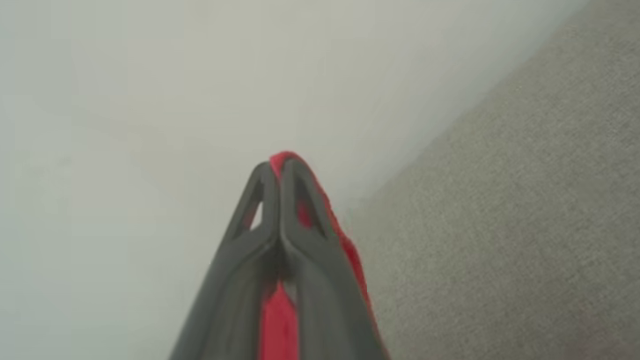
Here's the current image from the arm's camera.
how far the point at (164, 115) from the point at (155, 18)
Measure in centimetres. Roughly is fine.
11 centimeters.
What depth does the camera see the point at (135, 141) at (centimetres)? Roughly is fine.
52 centimeters.
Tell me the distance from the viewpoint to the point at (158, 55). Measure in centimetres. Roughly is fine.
47 centimeters.
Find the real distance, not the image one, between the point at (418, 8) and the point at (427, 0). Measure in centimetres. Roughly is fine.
1 centimeter.
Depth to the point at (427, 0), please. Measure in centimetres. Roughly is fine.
45 centimeters.
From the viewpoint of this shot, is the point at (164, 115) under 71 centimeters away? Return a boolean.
True
